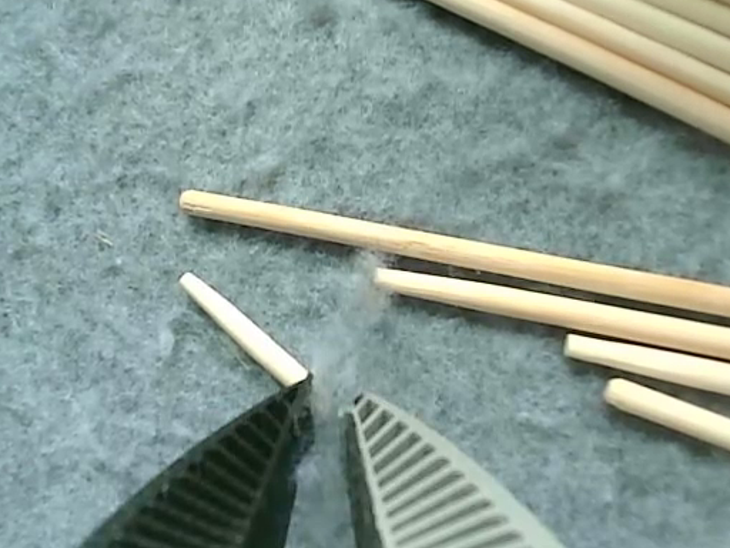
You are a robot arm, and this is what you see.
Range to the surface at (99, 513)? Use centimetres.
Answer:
14.3
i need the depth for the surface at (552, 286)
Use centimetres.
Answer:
13.7
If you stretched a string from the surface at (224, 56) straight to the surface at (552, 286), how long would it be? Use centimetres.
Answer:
9.2
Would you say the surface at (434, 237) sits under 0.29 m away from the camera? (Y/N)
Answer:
Y
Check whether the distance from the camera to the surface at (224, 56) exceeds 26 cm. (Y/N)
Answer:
N
